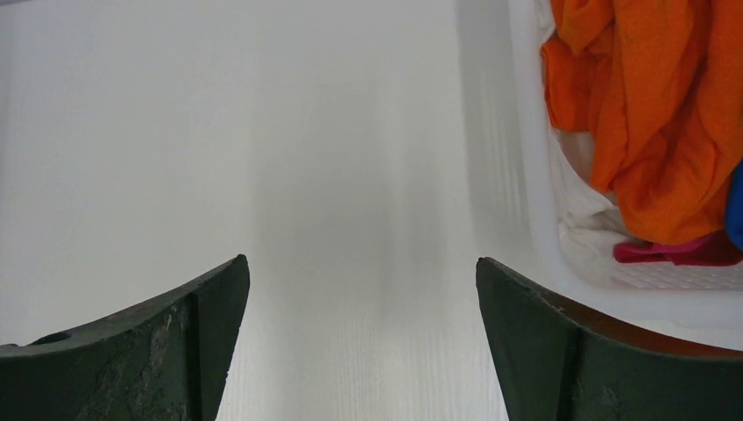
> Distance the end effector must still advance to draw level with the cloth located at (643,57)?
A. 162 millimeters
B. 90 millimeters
B
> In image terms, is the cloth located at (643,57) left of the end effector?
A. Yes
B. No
B
